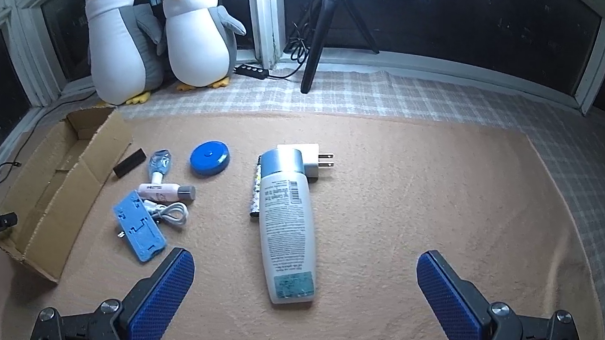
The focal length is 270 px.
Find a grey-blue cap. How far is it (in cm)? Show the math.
Position in the image: (282, 162)
Opposite edges: (260, 163), (302, 159)
Size in pixels = √((302 − 260)² + (163 − 159)²) = 42 px
True size ≈ 4.2 cm
Distance from the camera = focal length × true size / size in pixels = 270 × 4.2 / 42 = 27.0 cm
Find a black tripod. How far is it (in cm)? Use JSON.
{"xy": [327, 11], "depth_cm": 34.5}
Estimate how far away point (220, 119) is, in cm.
37.5
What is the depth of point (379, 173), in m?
0.299
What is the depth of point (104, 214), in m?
0.265
